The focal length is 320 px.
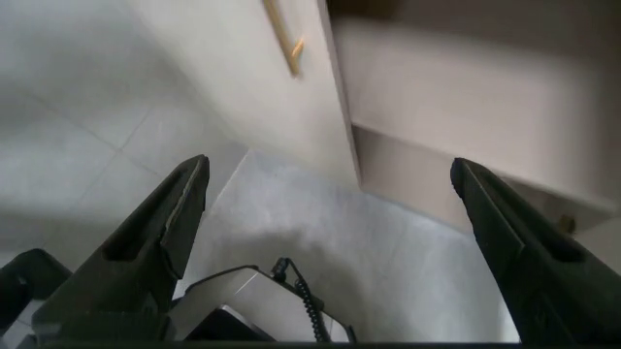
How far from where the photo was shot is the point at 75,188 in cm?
63.4

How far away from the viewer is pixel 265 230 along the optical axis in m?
0.942

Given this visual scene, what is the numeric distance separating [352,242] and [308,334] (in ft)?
0.922

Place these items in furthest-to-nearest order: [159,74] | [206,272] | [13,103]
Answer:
[206,272], [159,74], [13,103]

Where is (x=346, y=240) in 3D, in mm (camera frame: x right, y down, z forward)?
(102, 195, 868)

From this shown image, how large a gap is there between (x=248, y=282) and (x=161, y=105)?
45.4 cm

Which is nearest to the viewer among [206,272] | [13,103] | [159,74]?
[13,103]

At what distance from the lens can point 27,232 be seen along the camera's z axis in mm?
597

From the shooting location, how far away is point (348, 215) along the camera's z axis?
0.889m

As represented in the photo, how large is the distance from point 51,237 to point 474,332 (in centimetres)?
94.5

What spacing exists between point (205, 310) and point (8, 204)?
1.354 feet

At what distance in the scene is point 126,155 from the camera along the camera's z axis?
69.9cm

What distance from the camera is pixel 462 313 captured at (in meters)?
0.728

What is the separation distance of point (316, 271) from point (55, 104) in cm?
69.3

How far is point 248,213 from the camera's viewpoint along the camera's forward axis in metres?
0.974

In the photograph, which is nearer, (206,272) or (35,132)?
(35,132)

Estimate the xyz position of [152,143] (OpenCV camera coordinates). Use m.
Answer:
(-0.375, -0.063, 0.740)

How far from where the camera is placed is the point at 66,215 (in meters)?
0.643

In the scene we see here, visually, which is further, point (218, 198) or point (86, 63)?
point (218, 198)

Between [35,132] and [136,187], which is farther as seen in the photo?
[136,187]

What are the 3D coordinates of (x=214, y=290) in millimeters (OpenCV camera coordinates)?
(-209, 263, 681)

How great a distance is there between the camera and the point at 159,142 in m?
0.754

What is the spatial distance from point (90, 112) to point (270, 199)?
1.702 ft
